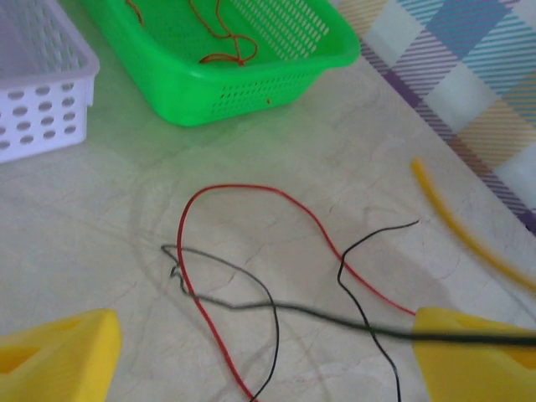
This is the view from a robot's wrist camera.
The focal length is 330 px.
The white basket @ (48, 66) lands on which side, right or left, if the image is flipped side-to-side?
right
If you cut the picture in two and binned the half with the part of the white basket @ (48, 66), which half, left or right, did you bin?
left
